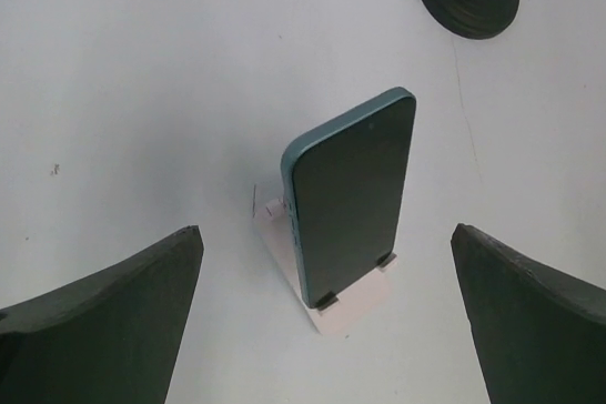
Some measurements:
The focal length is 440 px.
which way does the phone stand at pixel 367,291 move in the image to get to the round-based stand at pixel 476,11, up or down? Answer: up
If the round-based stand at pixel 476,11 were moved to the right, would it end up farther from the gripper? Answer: yes
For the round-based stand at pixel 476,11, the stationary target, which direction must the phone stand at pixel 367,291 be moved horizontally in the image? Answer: right
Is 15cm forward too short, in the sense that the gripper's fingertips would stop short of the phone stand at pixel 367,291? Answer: no
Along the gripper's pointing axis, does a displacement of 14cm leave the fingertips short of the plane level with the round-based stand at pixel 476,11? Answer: yes
